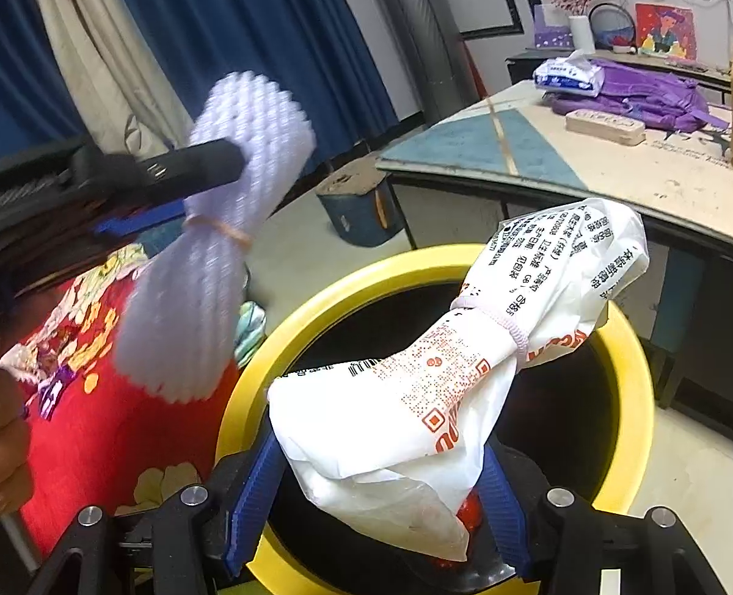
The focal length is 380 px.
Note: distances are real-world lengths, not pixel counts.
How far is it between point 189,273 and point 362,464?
93 mm

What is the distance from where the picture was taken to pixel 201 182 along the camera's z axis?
12.3 cm

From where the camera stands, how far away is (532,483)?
7.5cm

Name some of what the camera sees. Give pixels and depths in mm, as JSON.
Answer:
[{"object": "yellow-rimmed bin", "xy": [633, 393], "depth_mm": 150}, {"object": "coffee table", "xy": [623, 186], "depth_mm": 423}, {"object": "tied white printed bag", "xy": [440, 381], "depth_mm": 95}]

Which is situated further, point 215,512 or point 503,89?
point 503,89

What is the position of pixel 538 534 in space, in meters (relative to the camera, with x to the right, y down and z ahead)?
(0.035, 0.047, 0.059)

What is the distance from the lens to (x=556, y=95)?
70.1 centimetres

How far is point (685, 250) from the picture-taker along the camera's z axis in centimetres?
35.6

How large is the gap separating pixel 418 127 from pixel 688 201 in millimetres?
2251

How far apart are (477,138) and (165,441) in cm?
74.9

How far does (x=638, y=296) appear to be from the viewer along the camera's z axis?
1.553ft

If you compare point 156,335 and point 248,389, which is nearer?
point 156,335

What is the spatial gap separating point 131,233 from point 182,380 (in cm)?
6.6

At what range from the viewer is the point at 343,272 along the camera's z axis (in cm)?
133.3

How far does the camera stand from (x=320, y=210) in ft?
6.070

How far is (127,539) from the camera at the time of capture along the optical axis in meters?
0.057

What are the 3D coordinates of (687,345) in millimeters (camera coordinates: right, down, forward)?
(506, 63, 426)

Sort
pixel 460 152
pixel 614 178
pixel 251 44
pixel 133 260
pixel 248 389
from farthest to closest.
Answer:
pixel 251 44
pixel 460 152
pixel 614 178
pixel 133 260
pixel 248 389
